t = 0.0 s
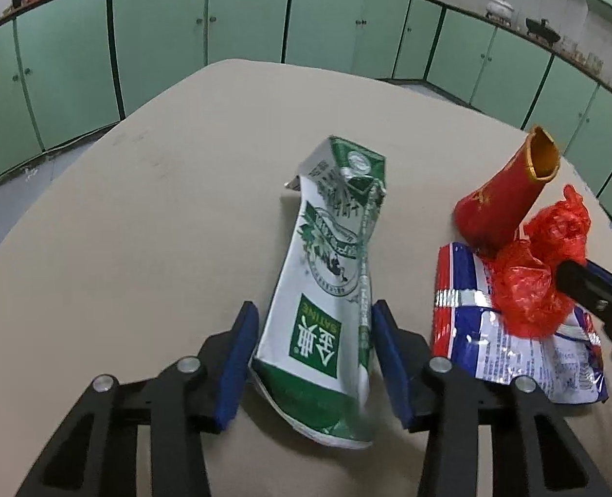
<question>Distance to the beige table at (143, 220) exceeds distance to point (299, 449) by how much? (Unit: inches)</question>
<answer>around 2.6 in</answer>
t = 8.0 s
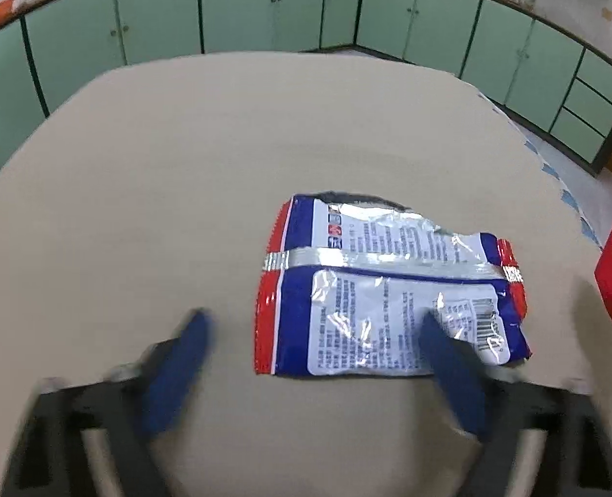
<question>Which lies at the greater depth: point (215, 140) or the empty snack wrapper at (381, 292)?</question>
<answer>point (215, 140)</answer>
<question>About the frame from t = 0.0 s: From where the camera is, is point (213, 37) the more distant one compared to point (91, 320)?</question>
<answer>yes</answer>
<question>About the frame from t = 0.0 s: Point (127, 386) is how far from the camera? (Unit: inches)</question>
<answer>around 2.8 in</answer>
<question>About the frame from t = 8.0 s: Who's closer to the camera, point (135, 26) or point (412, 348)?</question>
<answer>point (412, 348)</answer>
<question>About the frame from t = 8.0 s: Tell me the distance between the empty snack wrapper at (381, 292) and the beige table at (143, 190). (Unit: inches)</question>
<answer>around 5.8 in</answer>
